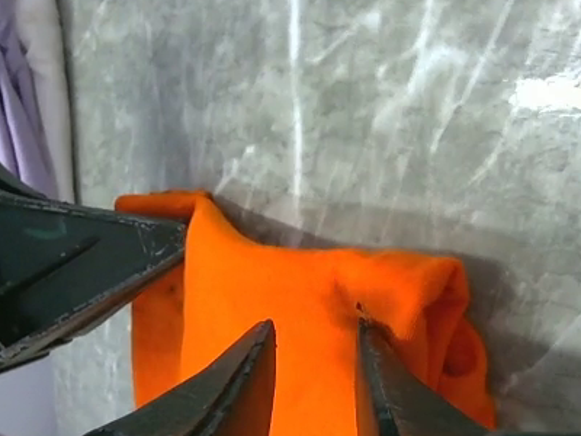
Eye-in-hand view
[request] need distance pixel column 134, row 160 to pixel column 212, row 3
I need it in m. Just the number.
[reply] 0.126
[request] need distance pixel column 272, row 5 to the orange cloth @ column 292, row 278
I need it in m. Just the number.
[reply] 0.098
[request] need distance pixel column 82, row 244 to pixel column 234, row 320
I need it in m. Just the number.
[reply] 0.076
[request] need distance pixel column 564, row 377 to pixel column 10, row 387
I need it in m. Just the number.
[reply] 0.696
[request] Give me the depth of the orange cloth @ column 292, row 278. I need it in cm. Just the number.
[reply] 16.6
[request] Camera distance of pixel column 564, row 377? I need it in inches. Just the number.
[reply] 4.7
